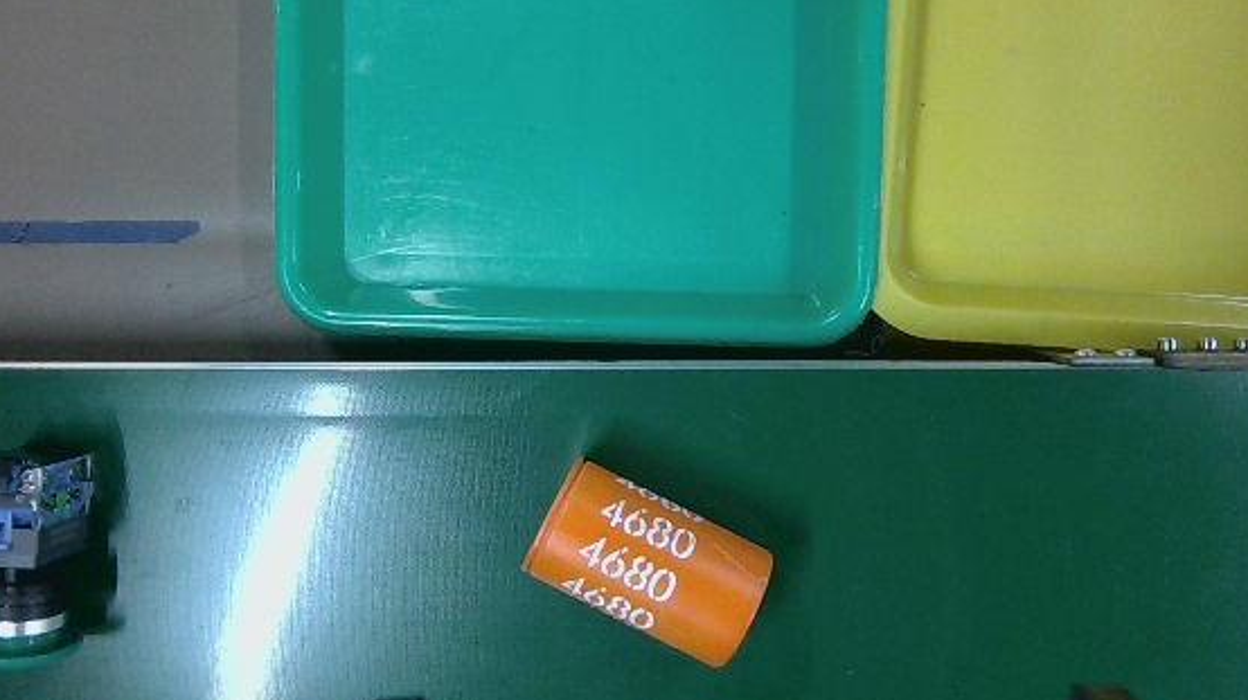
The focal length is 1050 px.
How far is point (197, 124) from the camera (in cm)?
46.3
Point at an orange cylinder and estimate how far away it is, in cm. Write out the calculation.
Location: (638, 557)
Edges: (550, 513), (753, 615)
Apparent size = √((753 - 550)² + (615 - 513)²) = 227 px
Actual size ≈ 8.2 cm
Depth = focal length · actual size / apparent size = 1050 · 8.2 / 227 = 37.9 cm
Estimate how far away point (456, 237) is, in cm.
45.9
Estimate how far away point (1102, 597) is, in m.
0.39
